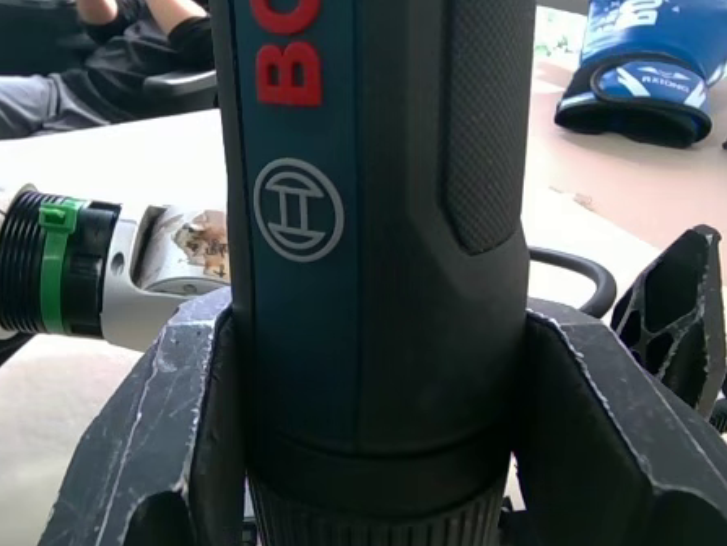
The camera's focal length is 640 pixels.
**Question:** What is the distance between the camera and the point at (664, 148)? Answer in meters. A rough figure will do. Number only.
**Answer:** 0.57

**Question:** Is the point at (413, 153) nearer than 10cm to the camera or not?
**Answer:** Yes.

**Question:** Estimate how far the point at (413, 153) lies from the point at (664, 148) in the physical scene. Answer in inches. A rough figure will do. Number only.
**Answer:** 23

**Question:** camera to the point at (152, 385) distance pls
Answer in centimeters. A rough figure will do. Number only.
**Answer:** 7

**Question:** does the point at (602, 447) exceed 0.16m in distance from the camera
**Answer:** No.

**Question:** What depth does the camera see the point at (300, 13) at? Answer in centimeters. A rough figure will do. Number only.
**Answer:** 6

